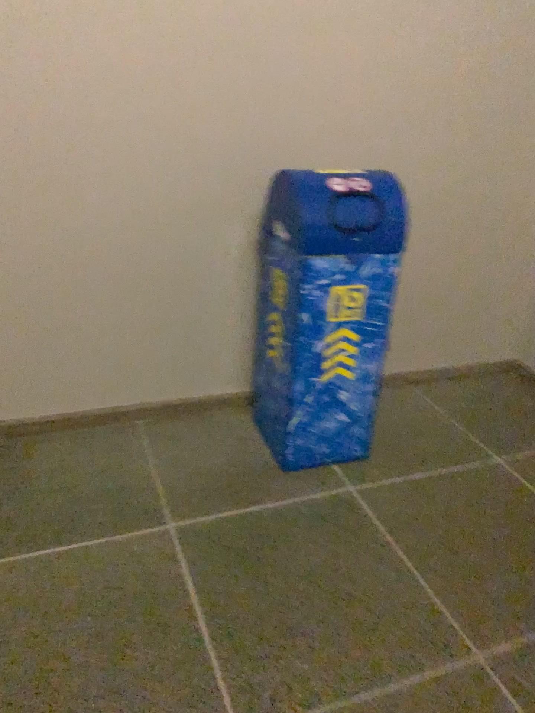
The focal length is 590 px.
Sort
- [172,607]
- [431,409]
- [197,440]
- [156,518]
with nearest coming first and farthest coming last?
1. [172,607]
2. [156,518]
3. [197,440]
4. [431,409]

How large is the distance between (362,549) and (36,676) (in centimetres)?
100

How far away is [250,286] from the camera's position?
2.46 m

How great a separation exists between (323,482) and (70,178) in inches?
55.8

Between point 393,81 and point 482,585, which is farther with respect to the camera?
point 393,81

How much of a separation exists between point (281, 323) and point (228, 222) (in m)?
0.54

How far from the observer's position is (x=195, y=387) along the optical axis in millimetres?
2602

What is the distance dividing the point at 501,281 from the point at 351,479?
141 centimetres

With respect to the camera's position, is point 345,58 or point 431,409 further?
point 431,409

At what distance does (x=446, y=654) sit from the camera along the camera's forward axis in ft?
5.18

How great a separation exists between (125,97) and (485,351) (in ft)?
7.10

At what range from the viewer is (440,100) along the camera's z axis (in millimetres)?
2438

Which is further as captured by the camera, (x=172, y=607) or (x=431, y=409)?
(x=431, y=409)

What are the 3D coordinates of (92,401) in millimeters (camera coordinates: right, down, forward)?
(-721, 217, 2457)

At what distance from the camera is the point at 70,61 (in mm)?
1907

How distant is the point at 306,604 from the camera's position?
1.70m

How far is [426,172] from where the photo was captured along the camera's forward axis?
2.57 metres

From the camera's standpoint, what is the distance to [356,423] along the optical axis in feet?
7.57

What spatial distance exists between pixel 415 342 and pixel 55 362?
1690mm

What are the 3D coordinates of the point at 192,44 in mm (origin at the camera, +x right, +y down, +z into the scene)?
(-252, -1032, 2016)

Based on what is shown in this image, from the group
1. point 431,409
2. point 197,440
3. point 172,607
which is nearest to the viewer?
point 172,607

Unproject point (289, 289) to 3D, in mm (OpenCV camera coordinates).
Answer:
(77, -196, 1970)

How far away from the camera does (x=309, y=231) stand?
1898 millimetres
